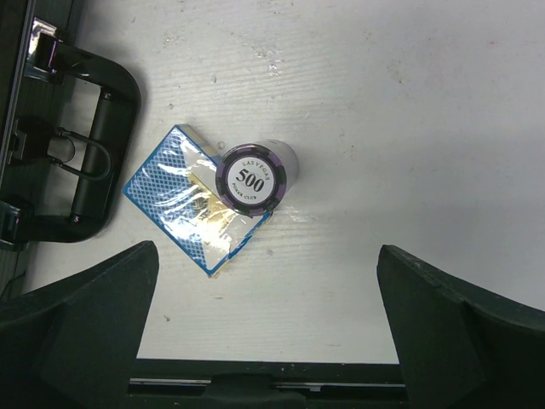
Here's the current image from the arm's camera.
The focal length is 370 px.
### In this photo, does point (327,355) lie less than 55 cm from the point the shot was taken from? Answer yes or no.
Yes.

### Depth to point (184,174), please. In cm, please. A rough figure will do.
About 26 cm.

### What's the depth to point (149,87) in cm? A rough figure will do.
About 27 cm.

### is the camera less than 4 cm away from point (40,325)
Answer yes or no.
No.

